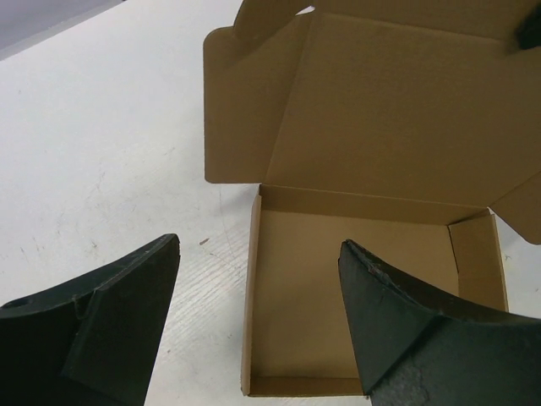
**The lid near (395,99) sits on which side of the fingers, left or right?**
Right

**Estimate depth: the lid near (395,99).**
0.225 metres

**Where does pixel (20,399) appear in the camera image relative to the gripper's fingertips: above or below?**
Below

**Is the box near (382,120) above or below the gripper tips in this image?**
Above

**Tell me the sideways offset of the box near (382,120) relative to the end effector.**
0.088 metres to the right

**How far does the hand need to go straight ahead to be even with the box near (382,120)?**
0.126 metres

